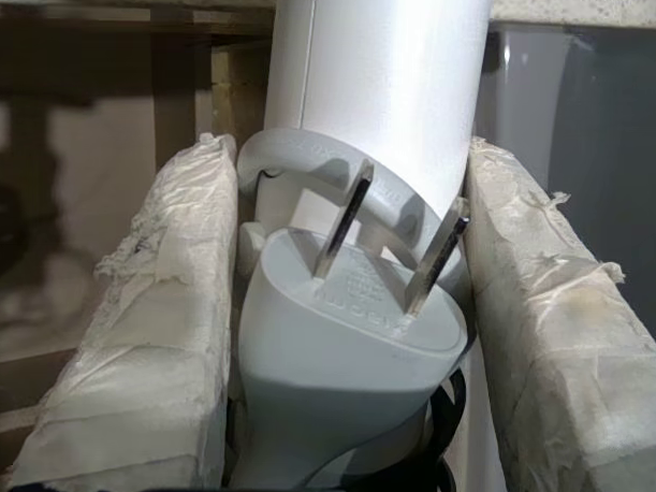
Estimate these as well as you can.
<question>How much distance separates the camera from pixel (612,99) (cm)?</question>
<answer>66.7 cm.</answer>
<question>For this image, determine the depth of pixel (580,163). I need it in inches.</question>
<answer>25.8 in.</answer>
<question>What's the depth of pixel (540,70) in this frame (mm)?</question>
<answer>588 mm.</answer>
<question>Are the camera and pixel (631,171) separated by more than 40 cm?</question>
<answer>Yes.</answer>
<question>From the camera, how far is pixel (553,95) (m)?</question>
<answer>0.609 m.</answer>
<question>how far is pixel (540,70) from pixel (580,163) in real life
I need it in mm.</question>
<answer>113 mm.</answer>
